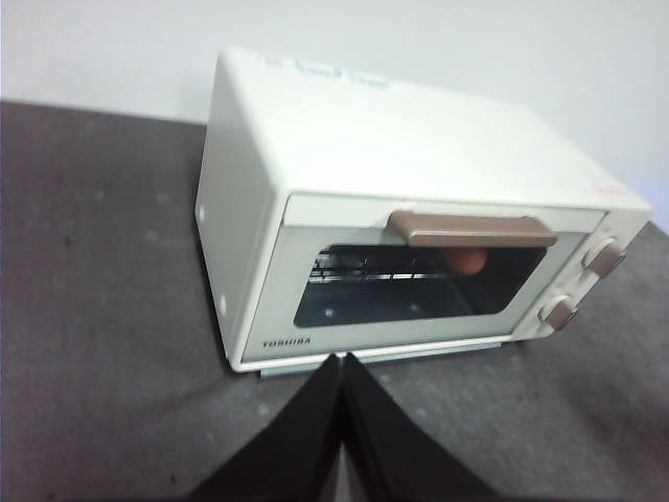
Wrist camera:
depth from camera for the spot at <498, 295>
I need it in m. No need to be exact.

0.45

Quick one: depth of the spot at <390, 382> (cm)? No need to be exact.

45

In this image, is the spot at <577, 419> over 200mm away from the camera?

yep

